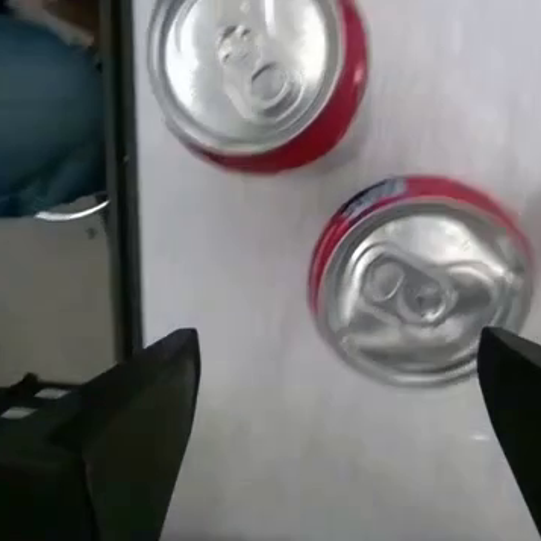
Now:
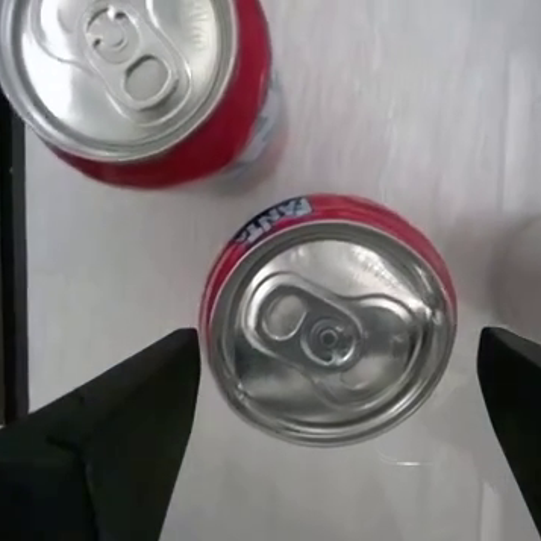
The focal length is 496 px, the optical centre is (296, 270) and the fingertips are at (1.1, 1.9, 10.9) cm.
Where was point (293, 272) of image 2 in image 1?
[390, 244]
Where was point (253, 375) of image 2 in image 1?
[357, 329]
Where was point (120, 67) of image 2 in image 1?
[245, 75]
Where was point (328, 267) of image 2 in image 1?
[420, 239]
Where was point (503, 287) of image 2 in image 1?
out of view
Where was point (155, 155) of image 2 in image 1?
[273, 148]
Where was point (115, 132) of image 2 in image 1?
[239, 128]
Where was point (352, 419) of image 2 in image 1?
[442, 367]
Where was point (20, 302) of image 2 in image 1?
[138, 273]
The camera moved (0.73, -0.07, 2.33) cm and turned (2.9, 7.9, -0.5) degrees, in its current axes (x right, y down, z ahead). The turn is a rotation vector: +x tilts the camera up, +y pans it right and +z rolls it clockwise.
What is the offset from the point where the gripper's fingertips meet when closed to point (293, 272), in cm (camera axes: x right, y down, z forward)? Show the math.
Same point in image 1: (390, 244)
Lens distortion: small
Corrected for the turn = (390, 244) rotated by (-2.9, -7.9, 0.5) degrees = (321, 270)
Shift in x = 321 - 293 = 28 px
Pixels from centre = 321 - 296 = 25 px
Depth = (focal length * move right - pixels from centre * move ahead) / shift = (496 * 0.73 - 25 * 2.33) / 28 = (362.08 - 58.25) / 28 = 303.83 / 28 = 10.9 cm
Right of the camera = (x - centre x) * depth / focal length = (293 - 296) * 10.9 / 496 = -0.1 cm
Down from the camera = (y - centre y) * depth / focal length = (272 - 270) * 10.9 / 496 = 0.0 cm
Offset = (right, down, depth) - fingertips = (-0.1, 0.0, 10.9) - (1.1, 1.9, 10.9) = (-1.2, -1.9, 0.0) cm
Between the fingers? maybe
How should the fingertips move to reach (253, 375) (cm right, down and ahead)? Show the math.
Same point in image 1: (357, 329)
Lens distortion: small
Corrected for the turn = (357, 329) rotated by (-2.9, -7.9, 0.5) degrees = (288, 354)
Shift in x = 288 - 253 = 35 px
Pixels from centre = 288 - 296 = -8 px
Depth = (focal length * move right - pixels from centre * move ahead) / shift = (496 * 0.73 - (-8) * 2.33) / 35 = (362.08 - (-18.64)) / 35 = 380.72 / 35 = 10.9 cm
Right of the camera = (x - centre x) * depth / focal length = (253 - 296) * 10.9 / 496 = -0.9 cm
Down from the camera = (y - centre y) * depth / focal length = (375 - 270) * 10.9 / 496 = 2.3 cm
Offset = (right, down, depth) - fingertips = (-0.9, 2.3, 10.9) - (1.1, 1.9, 10.9) = (-2.0, 0.4, 0.0) cm
Between the fingers? yes
